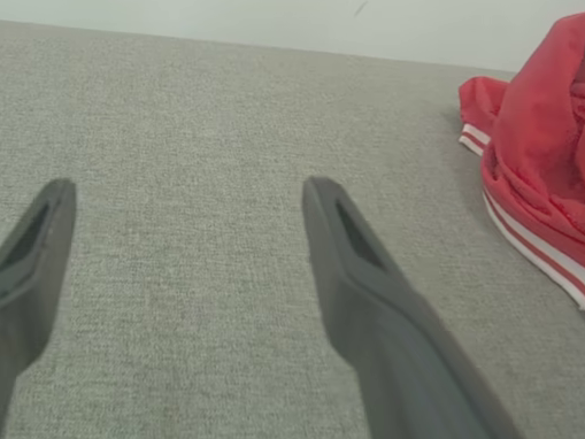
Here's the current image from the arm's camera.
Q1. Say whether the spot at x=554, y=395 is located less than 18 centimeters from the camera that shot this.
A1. No.

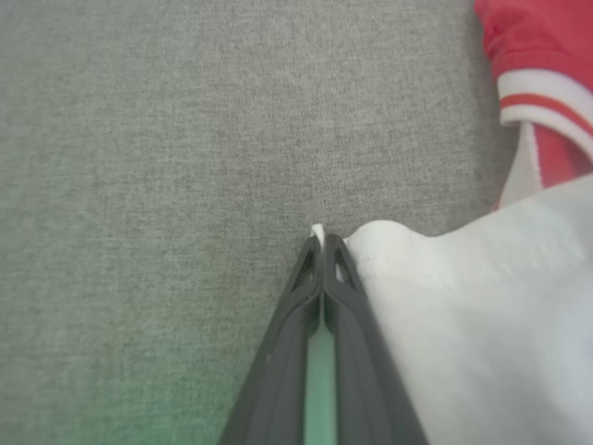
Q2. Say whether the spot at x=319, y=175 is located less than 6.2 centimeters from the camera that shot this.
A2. No.

